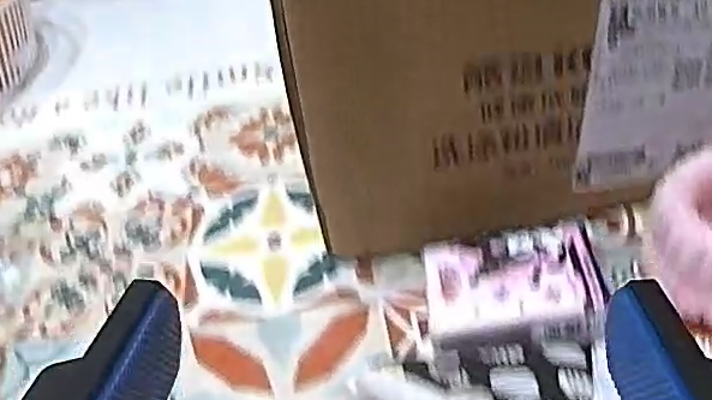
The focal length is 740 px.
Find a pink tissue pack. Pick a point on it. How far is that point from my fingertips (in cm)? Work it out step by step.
Where the fingertips would meet: at (391, 292), depth ≈ 13.1 cm
Pink tissue pack: at (510, 282), depth ≈ 28.4 cm
Forward = object depth - fingertip depth = 28.4 - 13.1 = 15.3 cm
Right of the fingertips ≈ 4.7 cm
Down from the fingertips ≈ 3.7 cm
Distance = √(forward² + right² + down²) = √(15.3² + 4.7² + 3.7²) = 16.4 cm
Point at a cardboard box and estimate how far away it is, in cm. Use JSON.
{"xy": [450, 39], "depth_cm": 28.4}
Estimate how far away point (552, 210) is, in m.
0.340
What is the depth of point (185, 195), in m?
0.403
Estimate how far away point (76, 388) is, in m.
0.087
